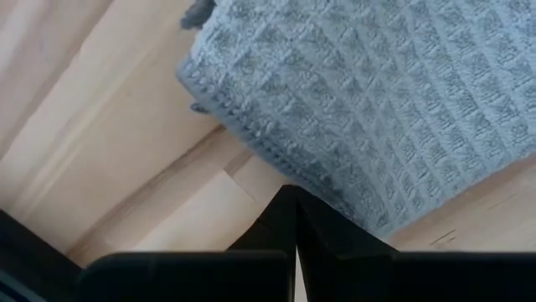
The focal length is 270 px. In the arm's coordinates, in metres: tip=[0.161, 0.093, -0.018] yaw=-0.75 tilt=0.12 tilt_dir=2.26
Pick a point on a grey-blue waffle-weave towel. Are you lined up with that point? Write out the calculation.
Grey-blue waffle-weave towel: at (378, 100)
Going straight down, the gripper lands at: (295, 200)
Gap right in the picture ≈ 0.025 m
Gap up in the picture ≈ 0.042 m
Picture right, in the arm's axes = (cos(yaw), sin(yaw)) = (cos(-0.75), sin(-0.75)) = (0.732, -0.682)
Picture up, in the arm's axes = (-sin(yaw), cos(yaw)) = (0.682, 0.732)
Move = gap right · picture right + gap up · picture up = 0.025 · (0.732, -0.682) + 0.042 · (0.682, 0.732) = (0.047, 0.014) m
Goal = tip + move = (0.161, 0.093) + (0.047, 0.014) = (0.208, 0.107) m
Distance to move = √(0.047² + 0.014²) = 0.049 m
Lined up (within 0.02 m)? 0.049 ≥ 0.02, so no
